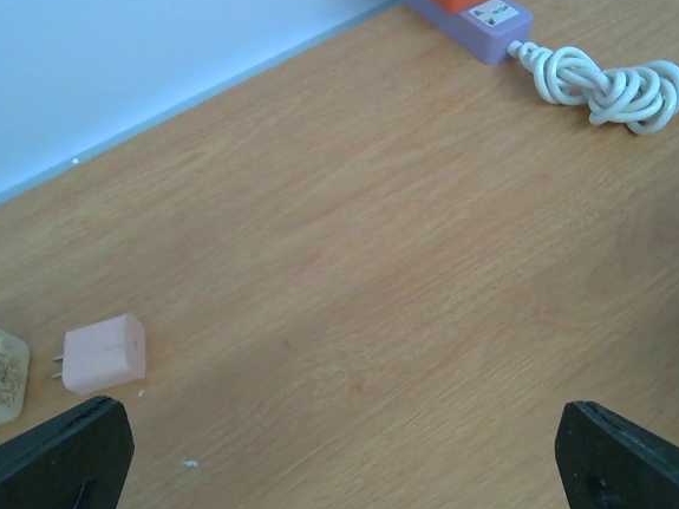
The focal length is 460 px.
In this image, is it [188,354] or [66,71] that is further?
[66,71]

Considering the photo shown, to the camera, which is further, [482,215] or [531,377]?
[482,215]

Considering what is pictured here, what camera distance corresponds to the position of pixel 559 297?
0.985 feet

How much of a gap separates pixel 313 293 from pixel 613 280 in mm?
200

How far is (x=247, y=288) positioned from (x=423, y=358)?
134mm

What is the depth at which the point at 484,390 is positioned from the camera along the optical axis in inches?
10.80

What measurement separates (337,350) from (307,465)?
7.2cm

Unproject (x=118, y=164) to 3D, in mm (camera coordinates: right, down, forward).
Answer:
(-203, -82, 424)

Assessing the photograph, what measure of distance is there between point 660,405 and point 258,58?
0.471 m

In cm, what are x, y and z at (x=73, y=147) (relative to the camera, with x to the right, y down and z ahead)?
(-26.4, -10.7, 45.9)

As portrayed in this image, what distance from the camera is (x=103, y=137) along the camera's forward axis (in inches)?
18.43

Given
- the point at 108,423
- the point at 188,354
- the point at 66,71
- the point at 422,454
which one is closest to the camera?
the point at 108,423

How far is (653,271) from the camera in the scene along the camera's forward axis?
30.1cm

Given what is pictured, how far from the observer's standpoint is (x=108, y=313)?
33.8 cm

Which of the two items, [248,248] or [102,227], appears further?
[102,227]

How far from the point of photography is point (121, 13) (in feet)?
1.296

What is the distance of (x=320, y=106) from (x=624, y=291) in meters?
0.292

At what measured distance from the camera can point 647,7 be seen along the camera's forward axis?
450mm

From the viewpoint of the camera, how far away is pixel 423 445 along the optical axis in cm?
26.2

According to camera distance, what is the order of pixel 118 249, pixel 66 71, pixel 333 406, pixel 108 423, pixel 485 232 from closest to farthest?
pixel 108 423 → pixel 333 406 → pixel 485 232 → pixel 118 249 → pixel 66 71

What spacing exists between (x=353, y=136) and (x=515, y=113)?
0.458 feet

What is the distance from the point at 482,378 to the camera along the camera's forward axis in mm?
278

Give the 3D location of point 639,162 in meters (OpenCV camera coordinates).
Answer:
(0.230, -0.070, 0.351)
